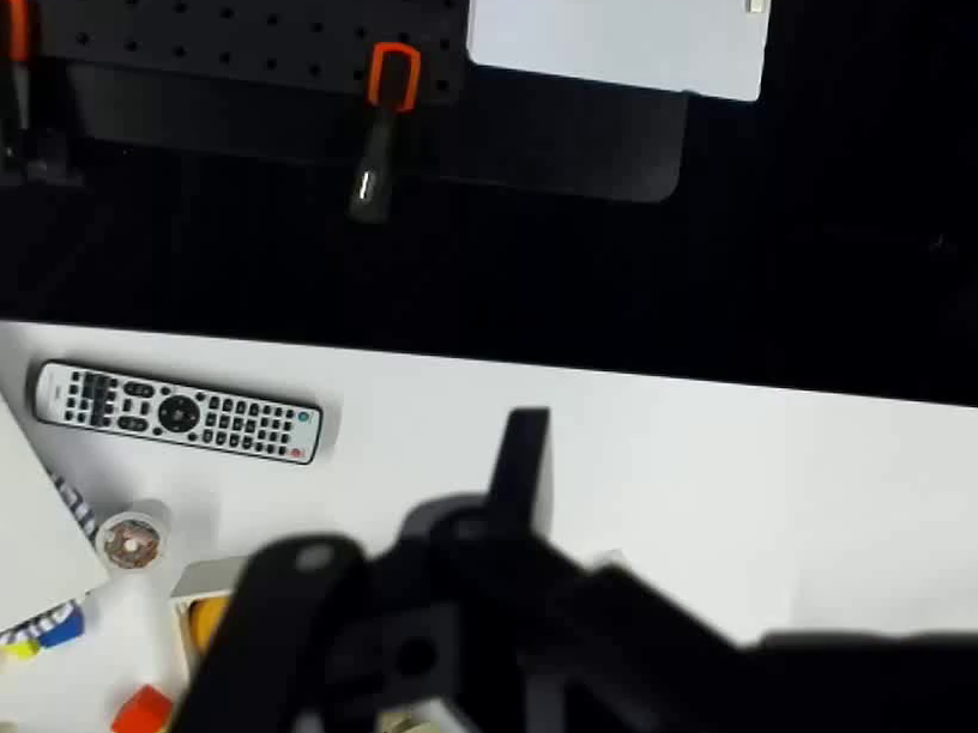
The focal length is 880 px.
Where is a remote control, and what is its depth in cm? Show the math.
Location: (88, 397)
Edges: (171, 442), (181, 383)
Size in pixels = sqrt((181 - 171)^2 + (442 - 383)^2) = 60 px
Real size: about 4.7 cm
Distance = focal length * real size / size in pixels = 880 * 4.7 / 60 = 68.9 cm
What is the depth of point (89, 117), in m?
0.518
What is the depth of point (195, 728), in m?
0.082
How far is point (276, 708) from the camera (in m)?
0.084
